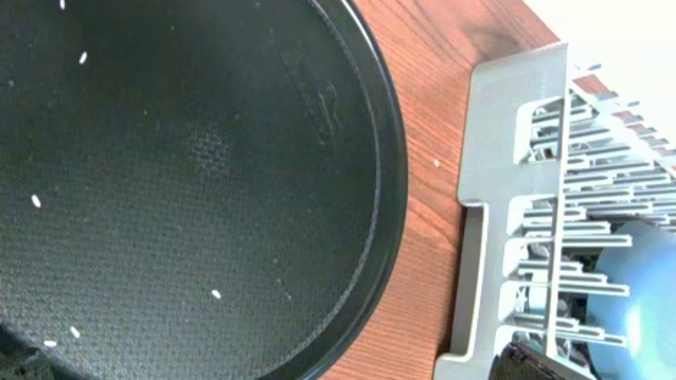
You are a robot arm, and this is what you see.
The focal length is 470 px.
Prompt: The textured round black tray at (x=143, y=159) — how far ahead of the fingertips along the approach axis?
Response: roughly 21.2cm

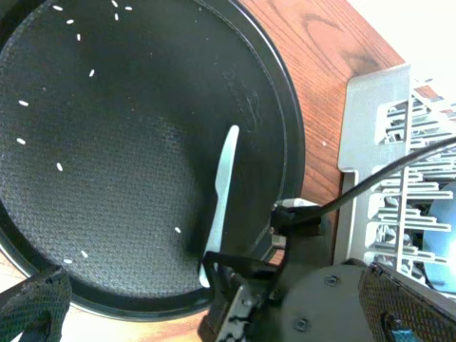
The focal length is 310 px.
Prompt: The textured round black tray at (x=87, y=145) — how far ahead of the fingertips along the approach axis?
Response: roughly 18.9cm

